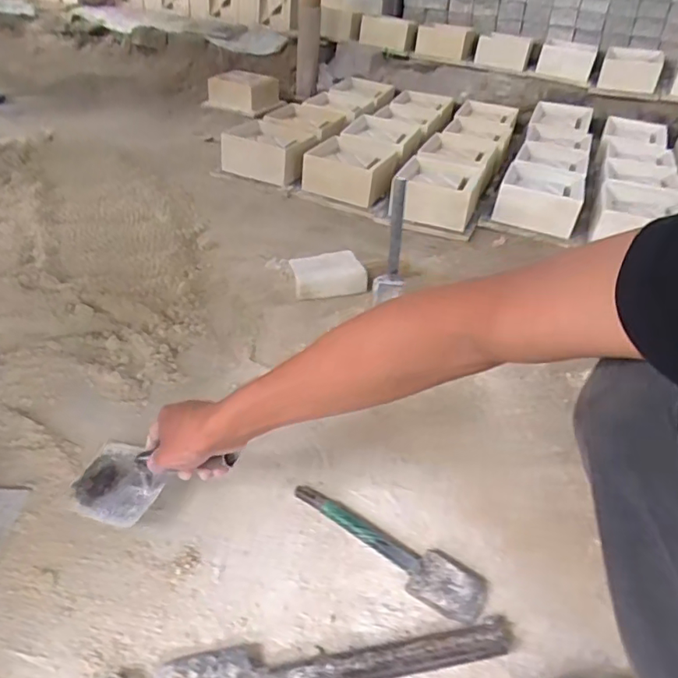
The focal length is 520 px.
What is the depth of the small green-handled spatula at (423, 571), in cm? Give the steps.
Edge pixels: (294, 490), (483, 608)
Real size ≈ 25.8 cm
Size in pixels = √((483 - 294)² + (608 - 490)²) = 223 px
Depth = focal length × real size / size in pixels = 520 × 25.8 / 223 = 60.2 cm
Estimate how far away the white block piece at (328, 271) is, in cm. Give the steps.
Edge pixels: (294, 281), (366, 271)
Real size ≈ 14.5 cm
Size in pixels = √((366 - 294)² + (281 - 271)²) = 73 px
Depth = focal length × real size / size in pixels = 520 × 14.5 / 73 = 103.3 cm
